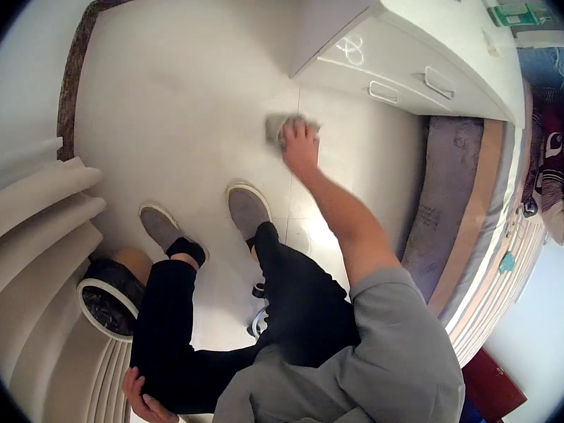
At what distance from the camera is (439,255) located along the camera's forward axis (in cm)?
58.8

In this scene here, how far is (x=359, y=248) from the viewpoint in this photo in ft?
1.049

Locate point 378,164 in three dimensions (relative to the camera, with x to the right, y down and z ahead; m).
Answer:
(0.319, -0.157, 0.658)

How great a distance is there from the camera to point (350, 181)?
2.258ft

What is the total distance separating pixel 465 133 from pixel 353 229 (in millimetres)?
514

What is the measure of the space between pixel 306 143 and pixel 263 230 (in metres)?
0.251

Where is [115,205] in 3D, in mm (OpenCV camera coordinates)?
(-545, -19, 556)

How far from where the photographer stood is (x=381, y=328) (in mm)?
183

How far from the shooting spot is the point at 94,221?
1.734 ft

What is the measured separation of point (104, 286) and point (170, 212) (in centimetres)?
32.9

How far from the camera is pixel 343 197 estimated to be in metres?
0.398

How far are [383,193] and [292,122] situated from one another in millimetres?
385

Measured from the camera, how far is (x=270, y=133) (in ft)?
1.891

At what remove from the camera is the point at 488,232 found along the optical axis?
381 millimetres

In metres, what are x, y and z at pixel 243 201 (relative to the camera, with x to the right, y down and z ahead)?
(-0.113, -0.028, 0.626)

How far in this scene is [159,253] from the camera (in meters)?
0.559
